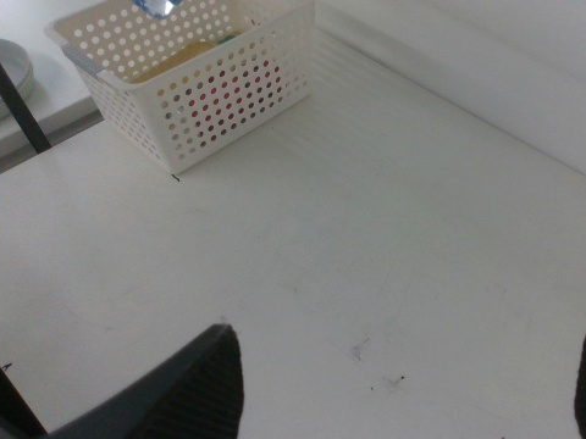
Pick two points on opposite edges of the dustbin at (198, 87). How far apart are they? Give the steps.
Actual span: about 27.2 cm
Endpoints: (87, 87), (310, 87)
Span in pixels = 310 - 87 = 223 px
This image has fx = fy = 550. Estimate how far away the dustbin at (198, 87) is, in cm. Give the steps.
Distance from the camera = focal length * actual span / span in pixels = 550 * 27.2 / 223 = 67.1 cm
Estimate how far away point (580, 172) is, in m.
0.699
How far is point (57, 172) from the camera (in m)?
0.677
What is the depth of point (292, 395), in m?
0.502
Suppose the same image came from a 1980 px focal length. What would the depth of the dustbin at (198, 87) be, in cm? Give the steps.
Distance from the camera = focal length * actual span / span in pixels = 1980 * 27.2 / 223 = 241.5 cm
